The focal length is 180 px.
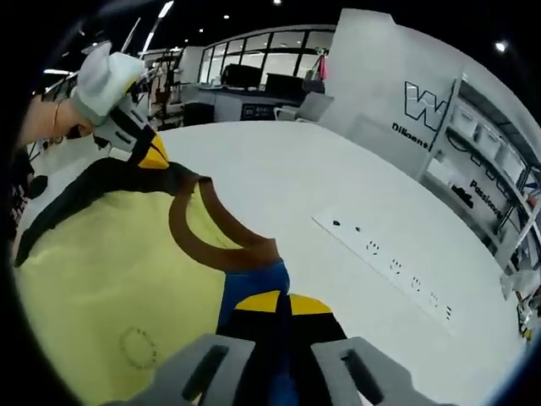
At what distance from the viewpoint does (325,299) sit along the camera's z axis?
201 mm

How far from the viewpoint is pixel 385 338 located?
0.486ft

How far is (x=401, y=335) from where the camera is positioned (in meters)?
0.149

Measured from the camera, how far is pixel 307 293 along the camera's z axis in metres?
0.205

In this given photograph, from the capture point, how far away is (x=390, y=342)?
0.143 meters
